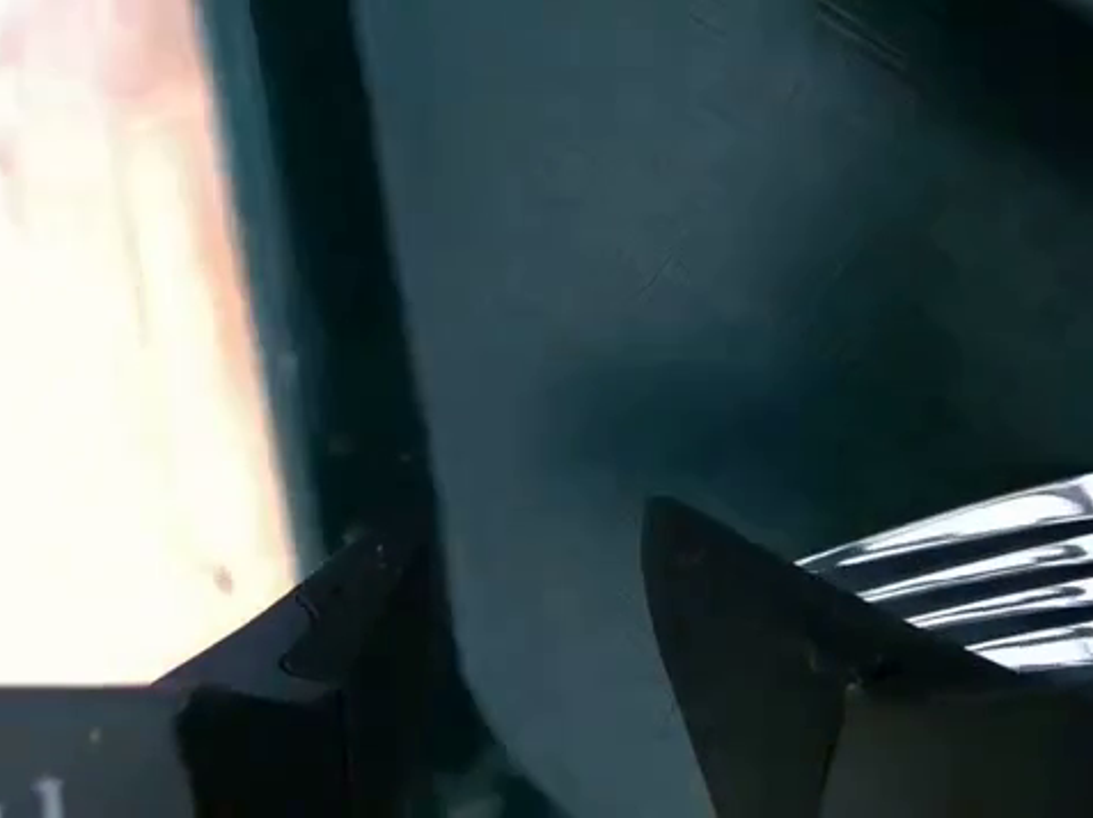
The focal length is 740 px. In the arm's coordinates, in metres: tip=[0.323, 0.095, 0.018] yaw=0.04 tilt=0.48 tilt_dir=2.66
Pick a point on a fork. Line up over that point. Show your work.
Fork: at (1043, 576)
Where the gripper would land: (596, 502)
Offset right in the image ≈ 0.067 m
Offset up in the image ≈ -0.004 m
Image right, in the arm's axes = (cos(yaw), sin(yaw)) = (cos(0.04), sin(0.04)) = (0.999, 0.040)
Image up, in the arm's axes = (-sin(yaw), cos(yaw)) = (-0.040, 0.999)
Move = offset right × image right + offset up × image up = 0.067 × (0.999, 0.040) + (-0.004) × (-0.040, 0.999) = (0.067, -0.001) m
Goal = tip + move = (0.323, 0.095) + (0.067, -0.001) = (0.390, 0.094) m
Distance to move = √(0.067² + (-0.001)²) = 0.067 m
Lined up already (within 0.02 m)? 0.067 ≥ 0.02, so no
